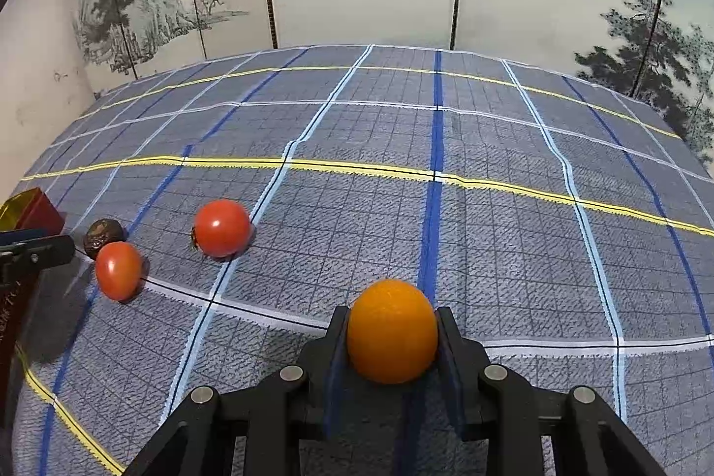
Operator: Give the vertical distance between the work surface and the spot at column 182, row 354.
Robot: 0.0 inches
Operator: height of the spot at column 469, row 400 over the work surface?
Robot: 1.6 inches
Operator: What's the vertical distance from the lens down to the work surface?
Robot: 4.8 inches
